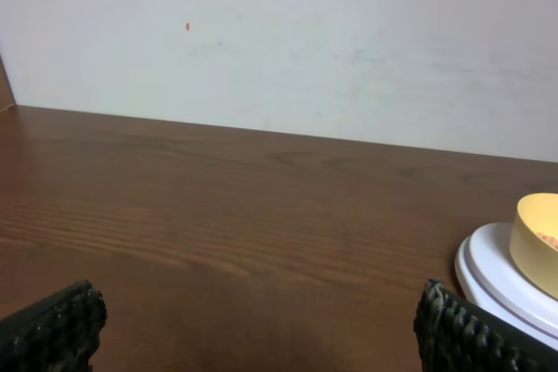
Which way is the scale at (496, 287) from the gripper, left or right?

Right

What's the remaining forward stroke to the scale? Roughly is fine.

143mm

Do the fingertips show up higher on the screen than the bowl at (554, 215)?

No

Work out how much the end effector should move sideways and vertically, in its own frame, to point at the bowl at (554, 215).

282mm right and 95mm down

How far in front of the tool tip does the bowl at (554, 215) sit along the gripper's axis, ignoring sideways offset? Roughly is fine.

207mm

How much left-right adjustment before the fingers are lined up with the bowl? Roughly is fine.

282mm right

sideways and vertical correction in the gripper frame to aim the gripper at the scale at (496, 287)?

195mm right and 127mm down

